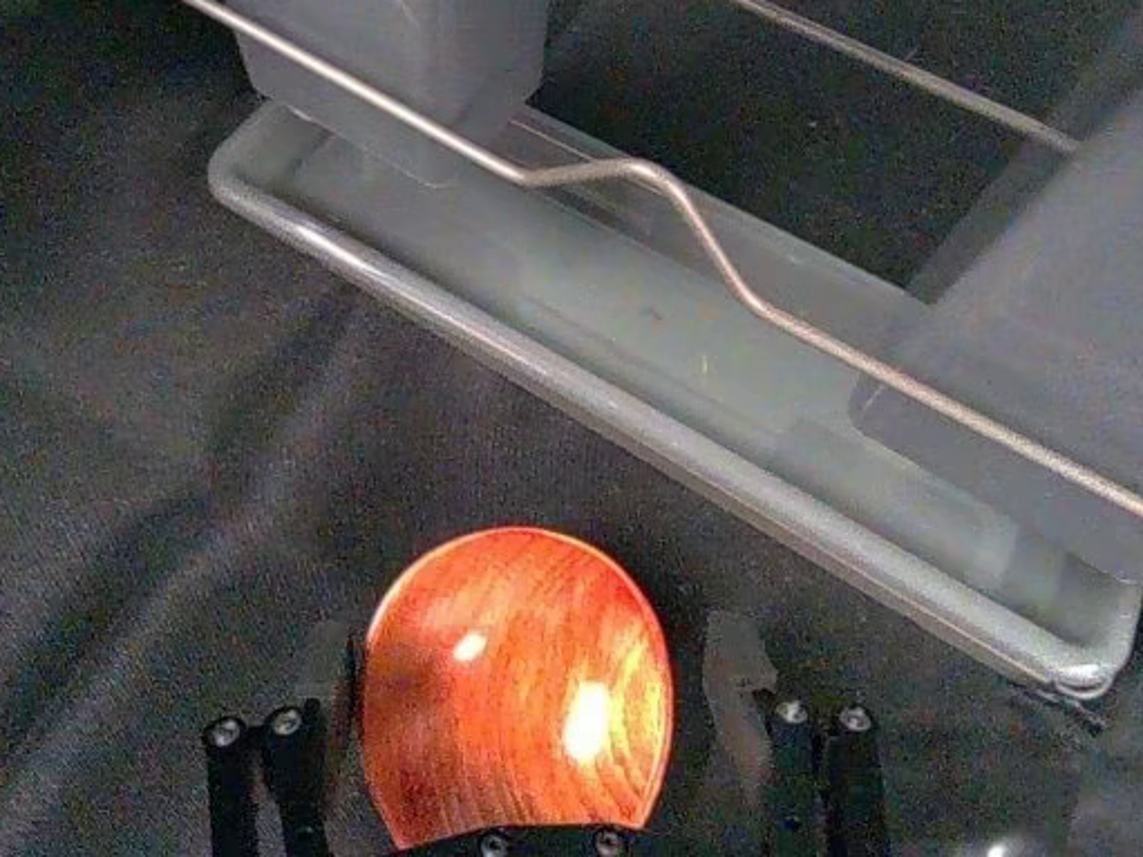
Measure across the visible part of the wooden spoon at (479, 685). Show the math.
Actual span ≈ 5.9 cm
Edge pixels: (363, 695), (668, 669)
Span in the image = √((668 - 363)² + (695 - 669)²) = 306 px
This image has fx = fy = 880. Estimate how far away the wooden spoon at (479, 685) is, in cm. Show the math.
Distance from the camera = focal length × actual span / span in the image = 880 × 5.9 / 306 = 17.0 cm
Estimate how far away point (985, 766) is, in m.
0.18
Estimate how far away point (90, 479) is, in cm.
20.8
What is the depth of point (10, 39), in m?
0.27
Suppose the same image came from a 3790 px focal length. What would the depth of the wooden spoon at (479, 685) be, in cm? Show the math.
Distance from the camera = focal length × actual span / span in the image = 3790 × 5.9 / 306 = 73.1 cm
